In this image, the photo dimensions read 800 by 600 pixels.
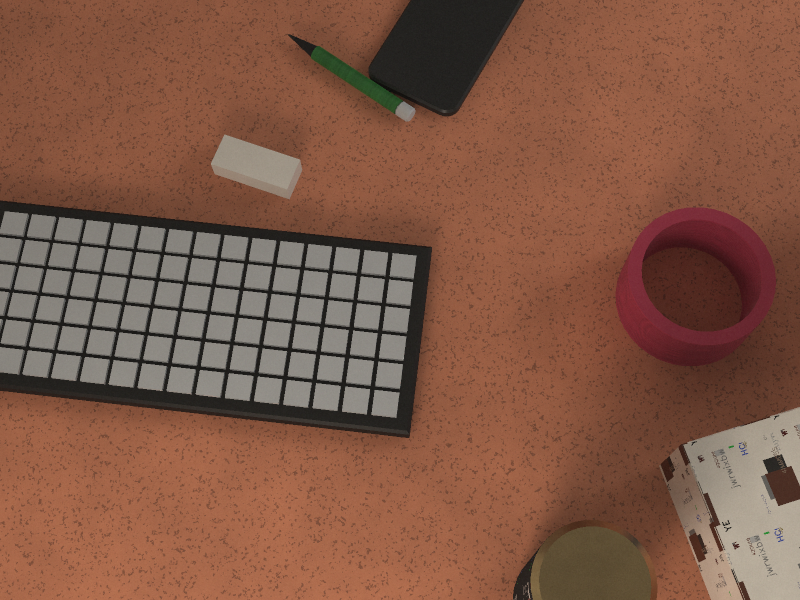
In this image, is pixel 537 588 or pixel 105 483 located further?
pixel 105 483

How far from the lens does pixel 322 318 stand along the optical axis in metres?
0.760

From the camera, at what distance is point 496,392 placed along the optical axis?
0.756 meters

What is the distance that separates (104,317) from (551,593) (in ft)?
1.140

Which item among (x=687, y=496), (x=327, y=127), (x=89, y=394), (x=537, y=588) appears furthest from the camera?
(x=327, y=127)

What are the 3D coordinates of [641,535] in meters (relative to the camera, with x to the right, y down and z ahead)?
(0.152, 0.148, 0.725)

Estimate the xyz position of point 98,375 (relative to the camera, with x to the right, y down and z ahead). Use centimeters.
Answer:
(-19.5, 4.9, 74.6)

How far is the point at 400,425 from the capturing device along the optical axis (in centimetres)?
73.6

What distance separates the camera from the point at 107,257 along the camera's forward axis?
773mm

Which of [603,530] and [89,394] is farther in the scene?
[89,394]

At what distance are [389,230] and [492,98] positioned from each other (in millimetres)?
126

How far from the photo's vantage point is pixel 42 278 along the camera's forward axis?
0.771m

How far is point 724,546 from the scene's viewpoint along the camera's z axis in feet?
2.154

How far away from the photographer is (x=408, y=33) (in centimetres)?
83.7

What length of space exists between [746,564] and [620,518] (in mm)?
95

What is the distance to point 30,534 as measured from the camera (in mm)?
729

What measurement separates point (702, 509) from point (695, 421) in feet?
0.289
